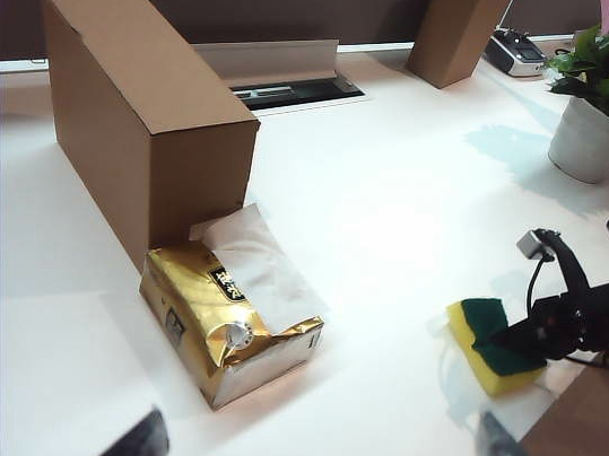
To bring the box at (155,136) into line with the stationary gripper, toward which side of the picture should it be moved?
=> right
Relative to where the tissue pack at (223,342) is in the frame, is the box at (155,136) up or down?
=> up
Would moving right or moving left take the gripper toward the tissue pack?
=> left
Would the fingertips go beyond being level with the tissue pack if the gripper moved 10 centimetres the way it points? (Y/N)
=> N
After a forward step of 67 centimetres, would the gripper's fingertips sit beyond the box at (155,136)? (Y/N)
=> Y
